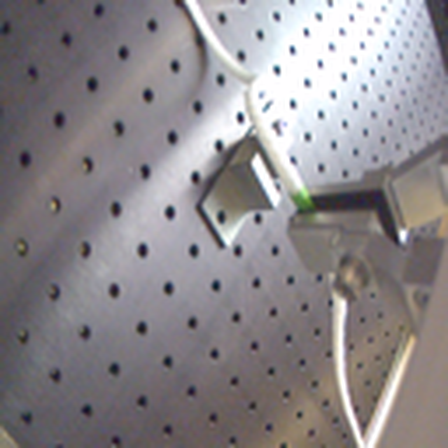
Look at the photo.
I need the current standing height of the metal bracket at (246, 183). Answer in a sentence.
Its top is 2.9 centimeters up.
